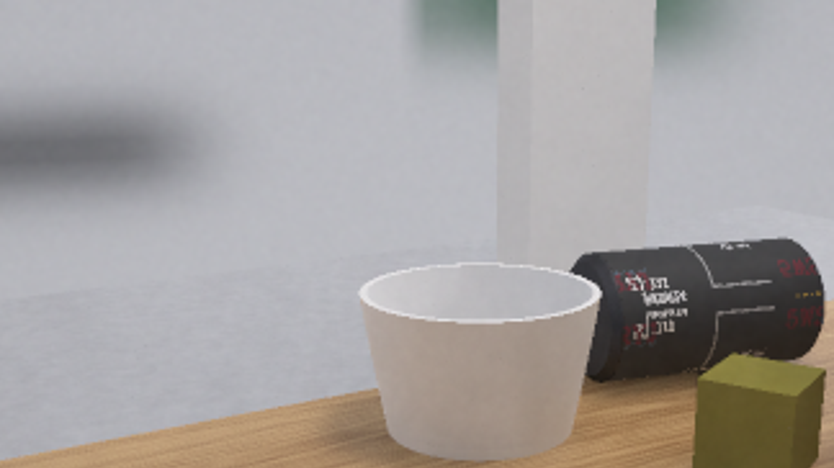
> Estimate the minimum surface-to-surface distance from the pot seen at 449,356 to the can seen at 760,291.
2 centimetres
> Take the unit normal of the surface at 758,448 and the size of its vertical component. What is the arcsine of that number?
0°
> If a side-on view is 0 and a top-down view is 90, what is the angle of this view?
11°
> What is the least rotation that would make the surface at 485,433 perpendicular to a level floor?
11°
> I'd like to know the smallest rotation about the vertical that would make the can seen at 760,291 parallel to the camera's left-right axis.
16°
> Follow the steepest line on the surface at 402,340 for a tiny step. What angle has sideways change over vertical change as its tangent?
9°
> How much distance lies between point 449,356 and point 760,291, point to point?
19 centimetres
